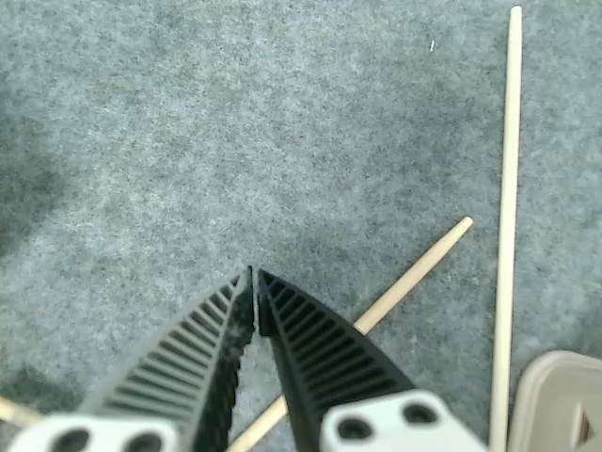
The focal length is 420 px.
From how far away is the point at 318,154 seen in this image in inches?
6.51

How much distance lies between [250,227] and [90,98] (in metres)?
0.076

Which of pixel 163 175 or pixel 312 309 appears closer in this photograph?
pixel 312 309

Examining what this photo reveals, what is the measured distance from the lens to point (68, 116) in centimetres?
15.6

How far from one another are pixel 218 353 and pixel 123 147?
3.89 inches

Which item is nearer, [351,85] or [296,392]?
[296,392]

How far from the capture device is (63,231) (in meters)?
0.152

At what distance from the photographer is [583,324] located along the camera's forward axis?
17.2 cm

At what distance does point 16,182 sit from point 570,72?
0.225 m

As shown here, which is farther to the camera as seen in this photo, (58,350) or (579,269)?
(579,269)

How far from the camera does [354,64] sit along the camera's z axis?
171 mm

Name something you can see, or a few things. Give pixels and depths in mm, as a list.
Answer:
- chopstick [404, 277]: 162 mm

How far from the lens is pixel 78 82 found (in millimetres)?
158

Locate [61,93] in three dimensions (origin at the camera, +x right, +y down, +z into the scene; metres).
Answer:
(-0.088, -0.049, 0.157)

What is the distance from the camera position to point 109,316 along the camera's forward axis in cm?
15.0

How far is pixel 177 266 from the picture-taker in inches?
6.09

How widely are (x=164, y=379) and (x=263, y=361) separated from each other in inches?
2.94

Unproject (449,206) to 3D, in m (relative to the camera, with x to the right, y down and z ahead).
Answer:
(0.059, -0.008, 0.171)
